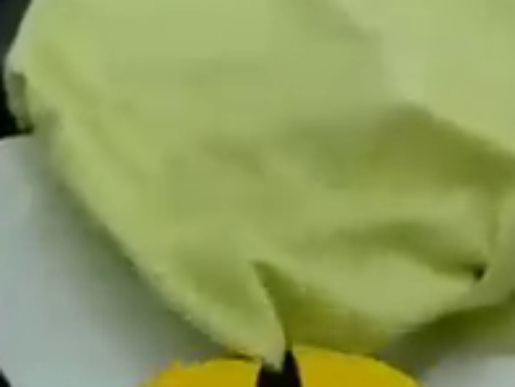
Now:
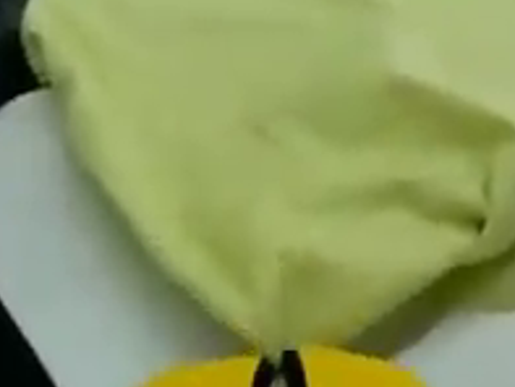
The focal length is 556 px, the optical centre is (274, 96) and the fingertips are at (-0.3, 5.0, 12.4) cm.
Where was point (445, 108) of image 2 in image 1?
[450, 146]
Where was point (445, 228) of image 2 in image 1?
[445, 275]
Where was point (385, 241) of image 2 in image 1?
[387, 285]
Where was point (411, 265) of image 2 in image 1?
[413, 309]
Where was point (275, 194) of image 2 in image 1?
[273, 237]
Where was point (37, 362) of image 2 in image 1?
out of view
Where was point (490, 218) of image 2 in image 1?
[491, 265]
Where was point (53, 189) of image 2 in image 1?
[38, 236]
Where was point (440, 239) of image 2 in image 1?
[439, 285]
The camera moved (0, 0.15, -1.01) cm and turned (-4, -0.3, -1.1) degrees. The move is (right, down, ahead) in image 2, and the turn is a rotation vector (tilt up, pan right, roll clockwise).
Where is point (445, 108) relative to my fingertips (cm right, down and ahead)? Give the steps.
In image 1: (450, 146)
Lens distortion: small
With the camera's turn undone = (450, 146) rotated by (4, 0.3, 1.1) degrees = (452, 110)
Disparity in x = 452 − 445 = 7 px, too small to triangulate
Estimated depth ≈ 20.8 cm
Right of the camera ≈ 6.6 cm
Down from the camera ≈ 0.5 cm
From the fingertips = (right, down, depth) − fingertips = (6.6, 0.5, 20.8) − (-0.3, 5.0, 12.4) = (6.9, -4.5, 8.4) cm
Would closing now pinch that exact spot? no
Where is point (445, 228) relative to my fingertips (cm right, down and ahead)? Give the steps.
In image 1: (445, 275)
Lens distortion: too large to triangulate
Estimated depth ≈ 17.8 cm
Right of the camera ≈ 5.8 cm
Down from the camera ≈ 4.5 cm
From the fingertips = (right, down, depth) − fingertips = (5.8, 4.5, 17.8) − (-0.3, 5.0, 12.4) = (6.1, -0.5, 5.4) cm
Would closing now pinch that exact spot? no
